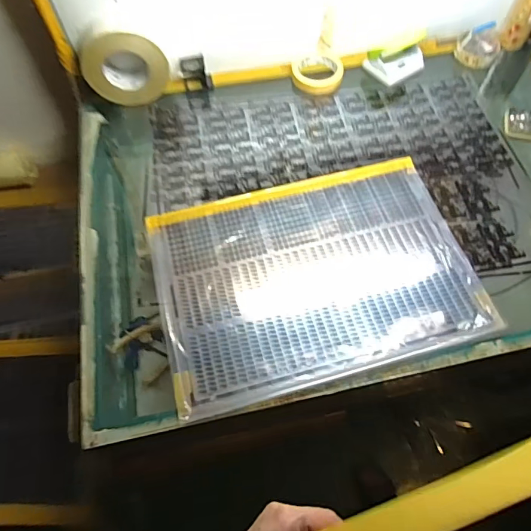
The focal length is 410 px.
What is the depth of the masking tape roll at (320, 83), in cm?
79.2
